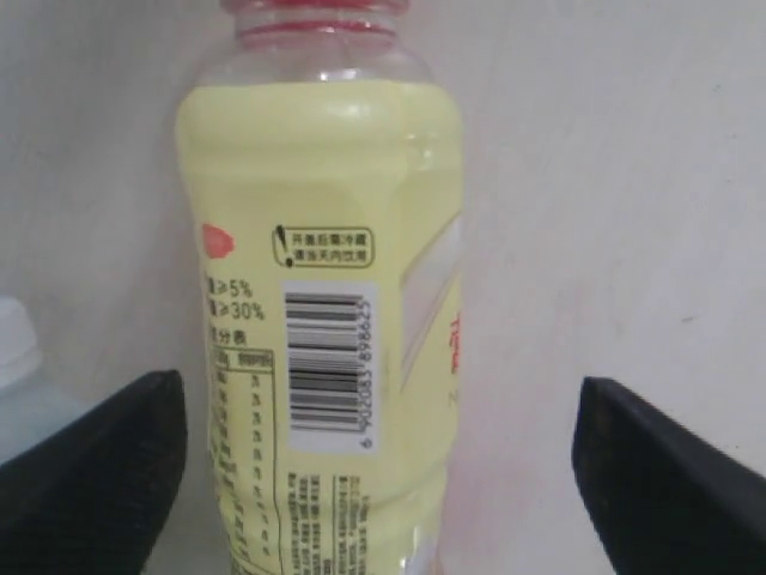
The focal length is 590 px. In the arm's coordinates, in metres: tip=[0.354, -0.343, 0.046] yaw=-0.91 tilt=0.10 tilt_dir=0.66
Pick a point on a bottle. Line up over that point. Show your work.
Bottle: at (320, 134)
Going straight down, the gripper lands at: (388, 418)
Gap right in the picture ≈ -0.013 m
Gap up in the picture ≈ 0.056 m
Picture right, in the arm's axes = (cos(yaw), sin(yaw)) = (cos(-0.91), sin(-0.91)) = (0.614, -0.790)
Picture up, in the arm's axes = (-sin(yaw), cos(yaw)) = (0.790, 0.614)
Move = gap right * picture right + gap up * picture up = -0.013 * (0.614, -0.790) + 0.056 * (0.790, 0.614) = (0.036, 0.045) m
Goal = tip + move = (0.354, -0.343) + (0.036, 0.045) = (0.390, -0.298) m
Length of the move = sqrt(0.036^2 + 0.045^2) = 0.058 m
Lined up already (within 0.02 m)? 0.058 >= 0.02, so no
